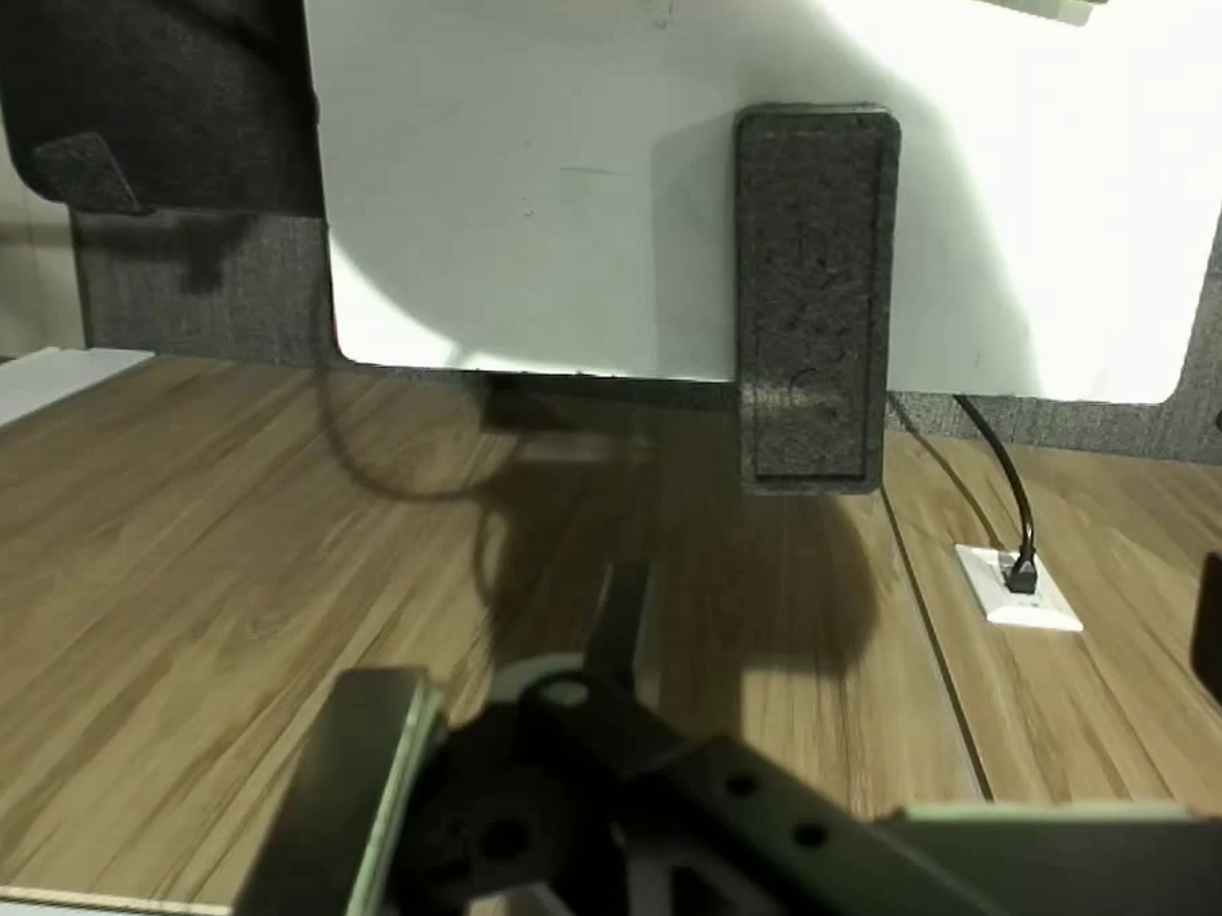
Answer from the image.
Prompt: Give an estimate of the distance between the black eraser at (818, 298) and the plugged-in wall outlet at (1026, 608). [cm] Digits only.
Response: 64.5

Prompt: From the image, estimate how long the black eraser at (818, 298) really is. [cm] Digits only.
Response: 12.8

Prompt: What's the depth of the black eraser at (818, 298) in this frame in cm? Digits only.
Response: 32.9

Prompt: Can you estimate how wide the black eraser at (818, 298) actually is in cm? Digits only.
Response: 5.1

Prompt: i need the depth for the plugged-in wall outlet at (1026, 608)
[cm] Digits only.
Response: 90.8

